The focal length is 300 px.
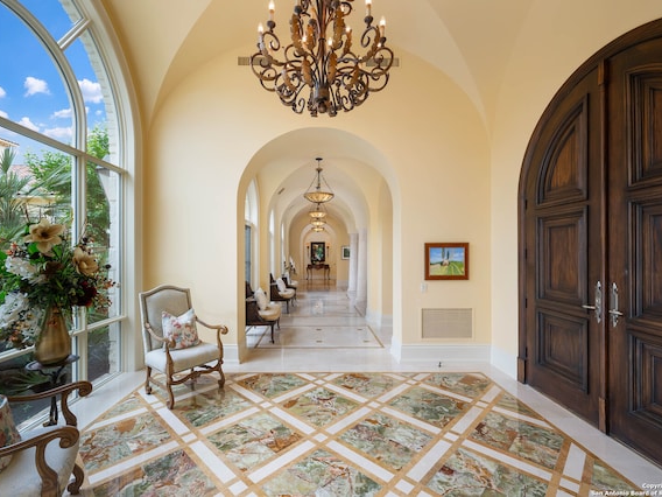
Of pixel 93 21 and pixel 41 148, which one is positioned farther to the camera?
pixel 93 21

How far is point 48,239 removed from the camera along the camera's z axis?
2080 millimetres

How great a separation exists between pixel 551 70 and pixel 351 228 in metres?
9.37

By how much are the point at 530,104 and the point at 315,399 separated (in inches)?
168

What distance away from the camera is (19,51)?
2596mm

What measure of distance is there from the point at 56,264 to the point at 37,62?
214cm

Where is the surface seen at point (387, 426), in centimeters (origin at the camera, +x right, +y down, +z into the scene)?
(51, 162, 278)

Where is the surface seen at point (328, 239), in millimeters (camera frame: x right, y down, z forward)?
(-246, -570, 19775)

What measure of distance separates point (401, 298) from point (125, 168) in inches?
166

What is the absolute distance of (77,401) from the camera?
10.2 ft

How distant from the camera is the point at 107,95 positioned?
12.2 feet

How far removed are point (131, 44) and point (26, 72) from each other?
4.94 ft

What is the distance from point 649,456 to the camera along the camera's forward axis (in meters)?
2.42

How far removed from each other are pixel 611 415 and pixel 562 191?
2.14m

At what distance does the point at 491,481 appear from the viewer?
84.5 inches

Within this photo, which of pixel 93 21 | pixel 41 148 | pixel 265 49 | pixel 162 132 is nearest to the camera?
pixel 265 49

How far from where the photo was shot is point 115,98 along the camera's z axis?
3.79m

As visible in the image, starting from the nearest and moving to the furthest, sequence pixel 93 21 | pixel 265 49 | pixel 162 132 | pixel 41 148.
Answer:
pixel 265 49, pixel 41 148, pixel 93 21, pixel 162 132

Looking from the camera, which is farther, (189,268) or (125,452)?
(189,268)

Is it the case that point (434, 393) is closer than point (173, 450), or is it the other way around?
point (173, 450)

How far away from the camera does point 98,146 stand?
140 inches

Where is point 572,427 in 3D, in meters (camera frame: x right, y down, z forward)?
(2.19, 1.63, 2.85)

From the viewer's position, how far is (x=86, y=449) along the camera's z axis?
234cm
